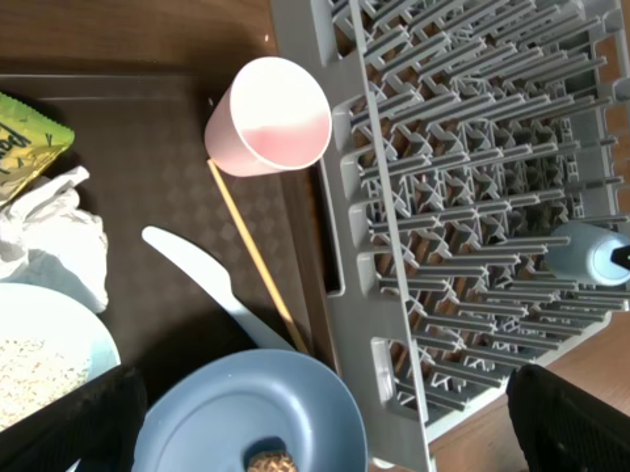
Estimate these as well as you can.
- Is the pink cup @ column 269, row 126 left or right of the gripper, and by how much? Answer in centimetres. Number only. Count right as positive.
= -4.6
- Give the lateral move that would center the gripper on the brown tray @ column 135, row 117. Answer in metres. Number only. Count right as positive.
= -0.140
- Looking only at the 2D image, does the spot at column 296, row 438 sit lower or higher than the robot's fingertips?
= lower
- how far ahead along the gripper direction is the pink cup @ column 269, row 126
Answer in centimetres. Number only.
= 26.0
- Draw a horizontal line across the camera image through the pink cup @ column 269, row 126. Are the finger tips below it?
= yes
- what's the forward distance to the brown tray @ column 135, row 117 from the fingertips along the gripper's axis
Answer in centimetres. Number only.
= 24.2
